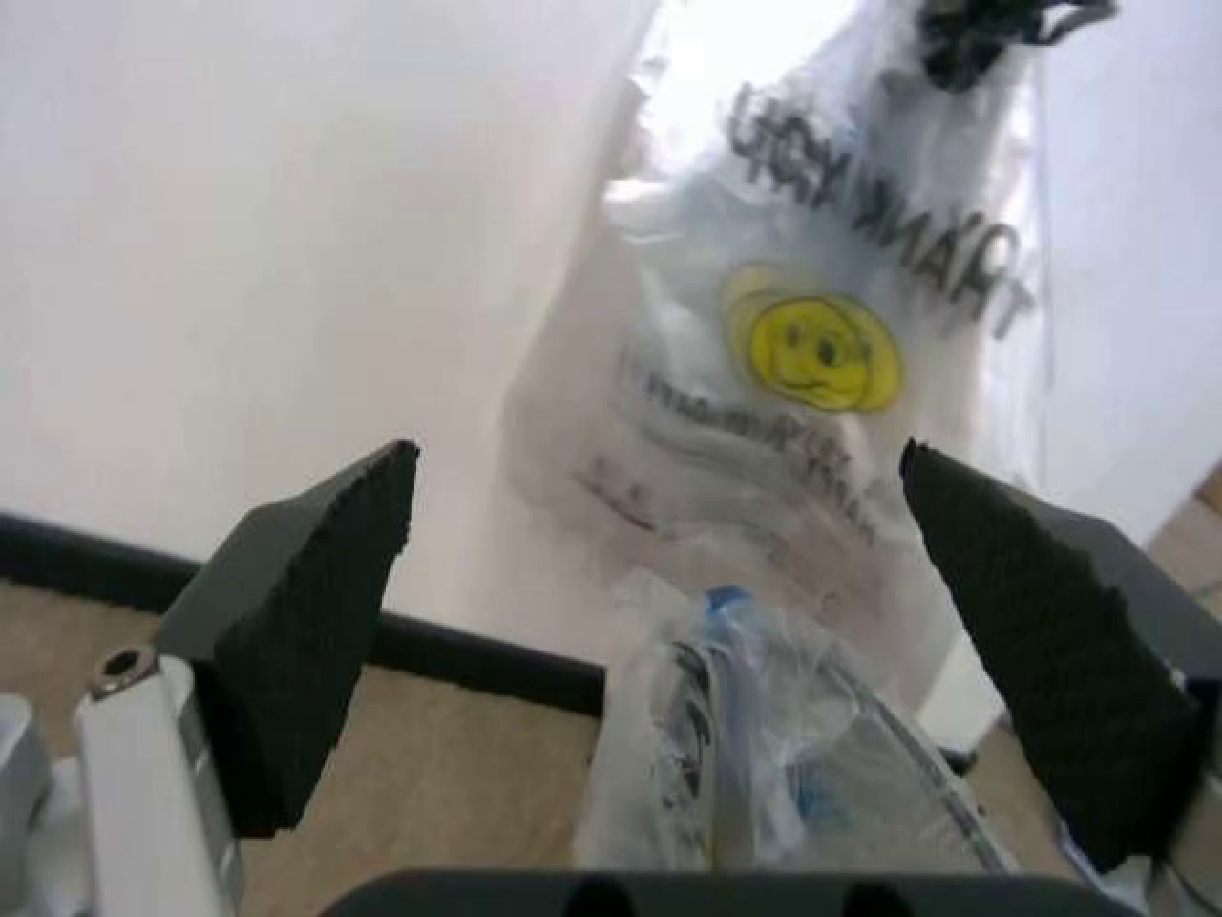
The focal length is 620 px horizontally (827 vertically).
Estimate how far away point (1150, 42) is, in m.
0.424
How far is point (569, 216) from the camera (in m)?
0.417
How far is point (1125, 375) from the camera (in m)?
0.554
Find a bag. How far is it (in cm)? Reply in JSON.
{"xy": [804, 287], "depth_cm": 42.1}
